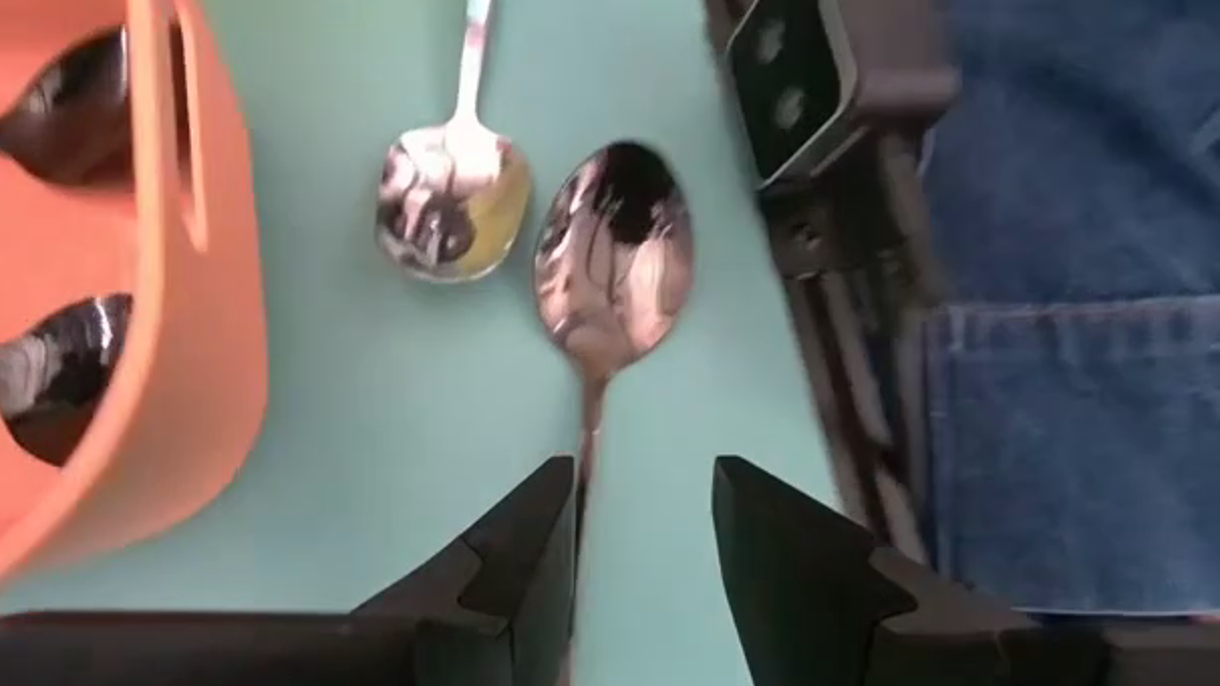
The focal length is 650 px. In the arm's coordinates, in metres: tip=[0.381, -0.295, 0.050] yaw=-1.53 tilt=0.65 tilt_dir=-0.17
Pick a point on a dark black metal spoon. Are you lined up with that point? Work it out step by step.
Dark black metal spoon: pixel (45, 371)
Spot straight below the gripper: (590, 507)
Error right in the picture ≈ -0.124 m
Error up in the picture ≈ 0.028 m
Picture right, in the arm's axes = (cos(yaw), sin(yaw)) = (cos(-1.53), sin(-1.53)) = (0.041, -0.999)
Picture up, in the arm's axes = (-sin(yaw), cos(yaw)) = (0.999, 0.041)
Move = error right × picture right + error up × picture up = -0.124 × (0.041, -0.999) + 0.028 × (0.999, 0.041) = (0.023, 0.125) m
Goal = tip + move = (0.381, -0.295) + (0.023, 0.125) = (0.404, -0.170) m
Distance to move = √(0.023² + 0.125²) = 0.127 m
Lined up (within 0.02 m)? 0.127 ≥ 0.02, so no
